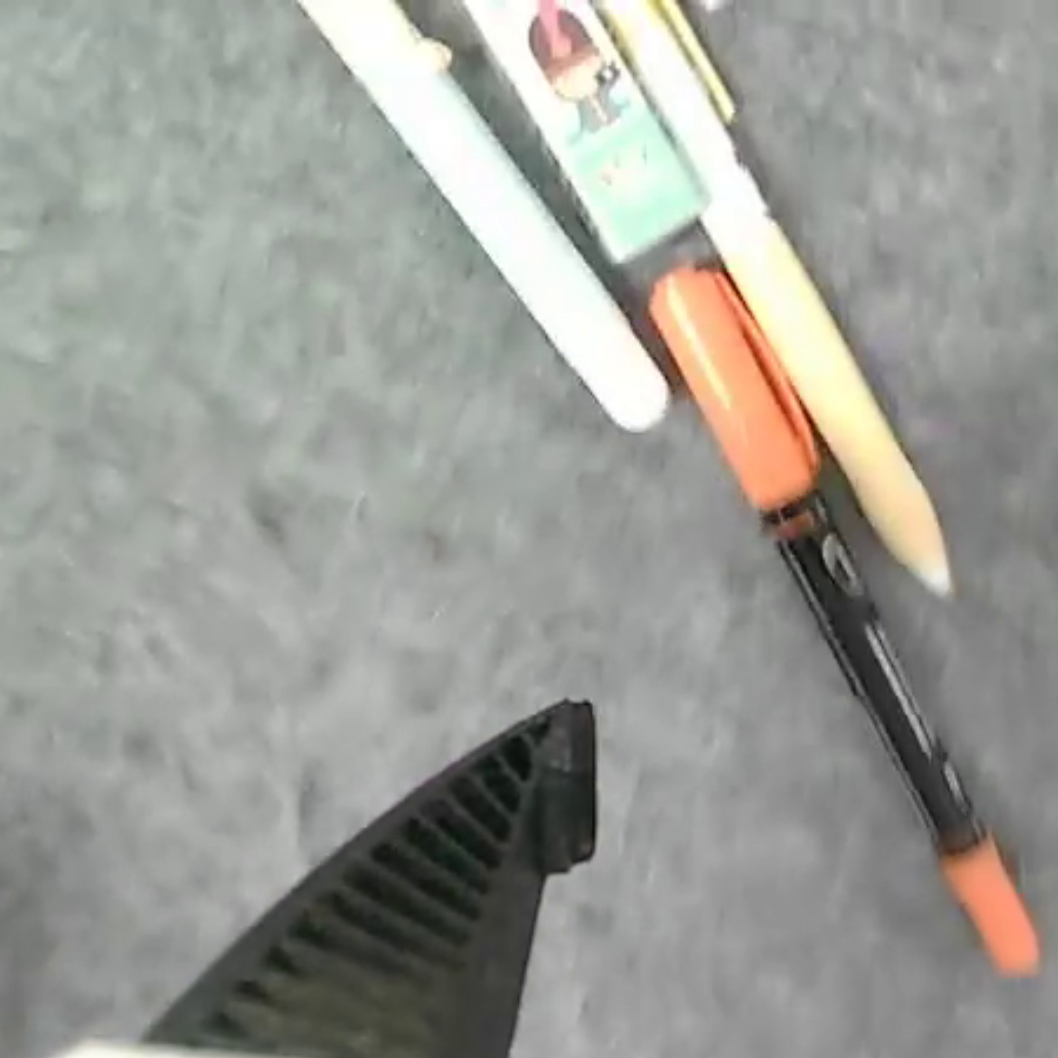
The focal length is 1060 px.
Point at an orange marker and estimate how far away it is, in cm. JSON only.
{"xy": [737, 389], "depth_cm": 18.1}
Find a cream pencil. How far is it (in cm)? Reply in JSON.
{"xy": [833, 424], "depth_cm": 18.7}
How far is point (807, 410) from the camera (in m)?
0.19
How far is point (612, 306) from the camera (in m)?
0.18
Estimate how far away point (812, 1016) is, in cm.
21.0
